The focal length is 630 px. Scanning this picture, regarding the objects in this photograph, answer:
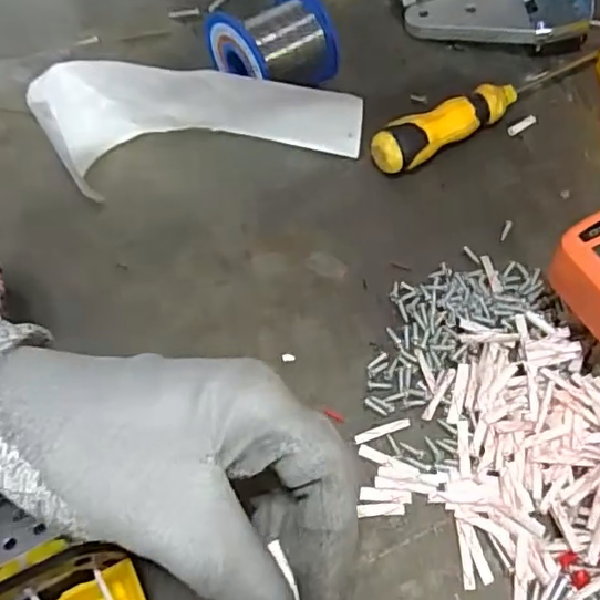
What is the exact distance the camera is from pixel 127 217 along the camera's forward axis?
40.3 cm

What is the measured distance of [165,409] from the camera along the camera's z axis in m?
0.204

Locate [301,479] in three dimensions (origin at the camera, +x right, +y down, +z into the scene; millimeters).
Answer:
(2, 59, 206)

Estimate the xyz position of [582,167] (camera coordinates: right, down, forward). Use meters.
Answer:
(0.193, -0.089, 0.407)

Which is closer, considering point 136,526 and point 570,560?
point 136,526

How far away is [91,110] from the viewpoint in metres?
0.407

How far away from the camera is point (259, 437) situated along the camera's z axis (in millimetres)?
206

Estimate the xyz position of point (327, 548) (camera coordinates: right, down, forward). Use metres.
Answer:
(0.010, 0.079, 0.196)

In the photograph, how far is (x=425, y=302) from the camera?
350mm

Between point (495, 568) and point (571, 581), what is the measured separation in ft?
0.113

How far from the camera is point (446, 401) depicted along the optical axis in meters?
0.314

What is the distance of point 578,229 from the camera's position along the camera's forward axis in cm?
29.5

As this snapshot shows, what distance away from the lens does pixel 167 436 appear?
0.656 ft

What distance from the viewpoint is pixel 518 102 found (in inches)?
17.48

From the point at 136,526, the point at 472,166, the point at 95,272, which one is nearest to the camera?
the point at 136,526

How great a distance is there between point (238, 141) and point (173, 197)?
59 millimetres

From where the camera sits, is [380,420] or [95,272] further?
[95,272]

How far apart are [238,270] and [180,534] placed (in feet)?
0.662

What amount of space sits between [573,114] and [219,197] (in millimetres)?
257

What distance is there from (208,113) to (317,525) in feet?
0.952

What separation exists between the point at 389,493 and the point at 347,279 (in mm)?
129

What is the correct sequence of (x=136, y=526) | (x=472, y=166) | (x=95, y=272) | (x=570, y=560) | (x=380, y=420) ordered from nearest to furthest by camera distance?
1. (x=136, y=526)
2. (x=570, y=560)
3. (x=380, y=420)
4. (x=95, y=272)
5. (x=472, y=166)

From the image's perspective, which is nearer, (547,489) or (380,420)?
(547,489)
